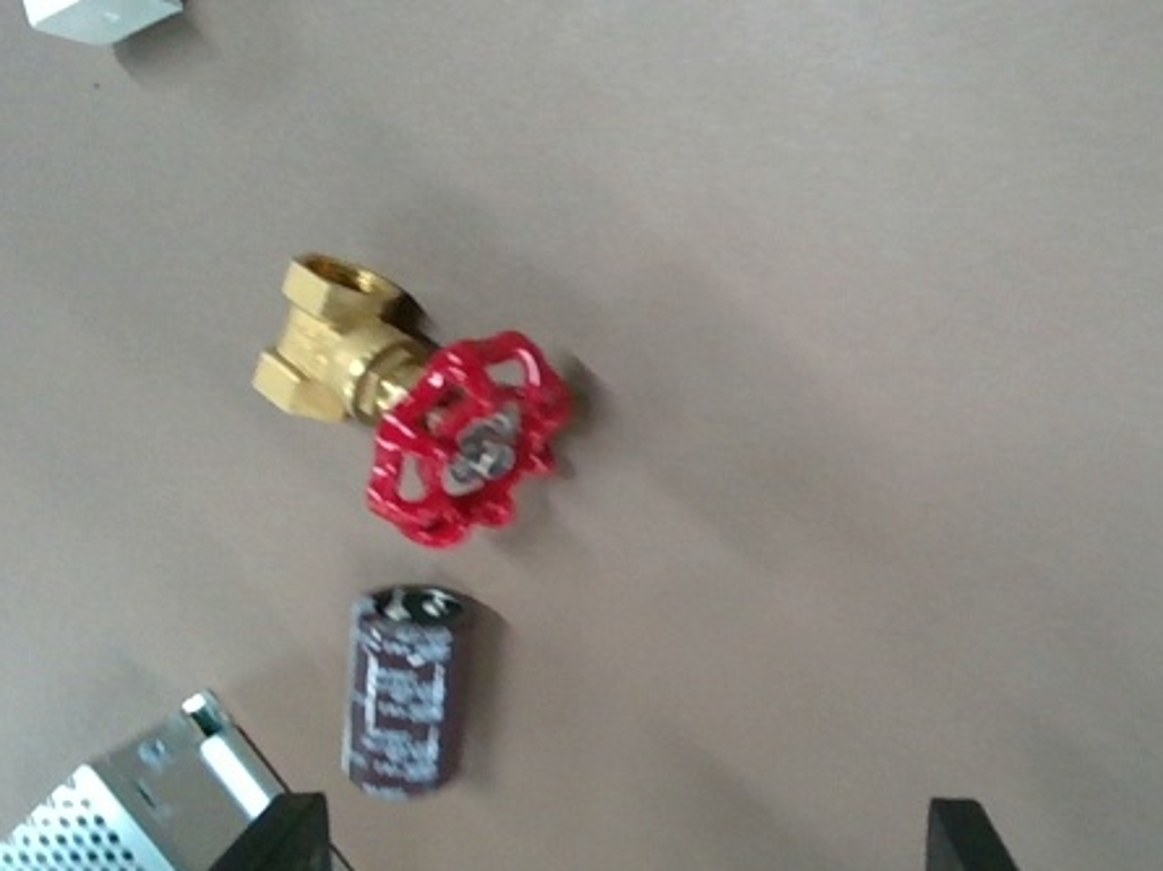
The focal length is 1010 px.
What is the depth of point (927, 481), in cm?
22.5
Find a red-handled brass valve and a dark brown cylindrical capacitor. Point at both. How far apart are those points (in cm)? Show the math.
Red-handled brass valve: at (465, 413), depth: about 20.8 cm
Dark brown cylindrical capacitor: at (402, 747), depth: about 24.6 cm
Gap across the image: about 8.3 cm
Depth gap = 24.6 - 20.8 = 3.8 cm
Distance = sqrt(gap across the image^2 + depth gap^2) = sqrt(8.3^2 + 3.8^2) = 9.1 cm
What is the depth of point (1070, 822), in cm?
23.1
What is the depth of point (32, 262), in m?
0.280
